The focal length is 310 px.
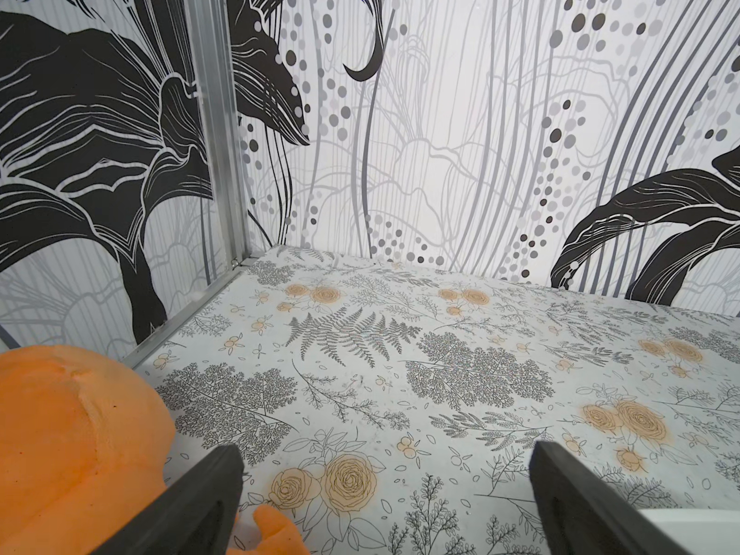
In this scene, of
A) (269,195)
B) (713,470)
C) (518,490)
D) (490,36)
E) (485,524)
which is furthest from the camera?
(269,195)

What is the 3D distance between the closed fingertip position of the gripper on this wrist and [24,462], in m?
0.170

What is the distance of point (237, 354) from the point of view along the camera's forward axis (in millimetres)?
327

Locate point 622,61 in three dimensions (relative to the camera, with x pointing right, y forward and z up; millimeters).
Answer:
(303, 364, 243)

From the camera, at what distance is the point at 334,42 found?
0.410 m

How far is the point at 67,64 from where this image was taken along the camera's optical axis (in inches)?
10.93

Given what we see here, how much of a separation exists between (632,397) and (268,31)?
60.3cm

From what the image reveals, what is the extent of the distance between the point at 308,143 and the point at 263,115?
73mm

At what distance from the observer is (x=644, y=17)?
0.344 m

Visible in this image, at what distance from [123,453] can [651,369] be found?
516mm

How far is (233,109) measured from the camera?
0.465 metres

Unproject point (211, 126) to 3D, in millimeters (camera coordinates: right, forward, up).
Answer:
(-224, 452, 200)

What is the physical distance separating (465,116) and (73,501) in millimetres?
484

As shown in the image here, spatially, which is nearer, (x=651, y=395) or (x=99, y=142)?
(x=99, y=142)

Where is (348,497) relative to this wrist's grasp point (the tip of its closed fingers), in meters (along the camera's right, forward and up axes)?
(-0.019, 0.130, -0.097)

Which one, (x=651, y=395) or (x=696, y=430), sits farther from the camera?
(x=651, y=395)

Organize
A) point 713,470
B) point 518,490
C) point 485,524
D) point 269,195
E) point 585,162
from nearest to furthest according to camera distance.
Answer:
point 485,524, point 518,490, point 713,470, point 585,162, point 269,195

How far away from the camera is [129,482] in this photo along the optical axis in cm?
16.7

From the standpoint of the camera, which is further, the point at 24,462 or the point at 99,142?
the point at 99,142

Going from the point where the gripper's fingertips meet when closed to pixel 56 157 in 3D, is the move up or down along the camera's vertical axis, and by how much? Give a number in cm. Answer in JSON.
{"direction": "up", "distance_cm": 14.8}

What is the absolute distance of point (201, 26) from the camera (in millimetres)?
404

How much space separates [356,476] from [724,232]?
57.1 cm

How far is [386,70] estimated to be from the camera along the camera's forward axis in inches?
16.24

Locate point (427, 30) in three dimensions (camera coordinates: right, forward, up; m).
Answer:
(0.072, 0.387, 0.287)

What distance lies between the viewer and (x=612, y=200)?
16.84 inches

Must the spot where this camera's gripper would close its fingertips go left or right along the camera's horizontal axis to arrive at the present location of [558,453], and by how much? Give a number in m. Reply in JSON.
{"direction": "right", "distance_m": 0.048}

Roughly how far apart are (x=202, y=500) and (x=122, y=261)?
0.373 m
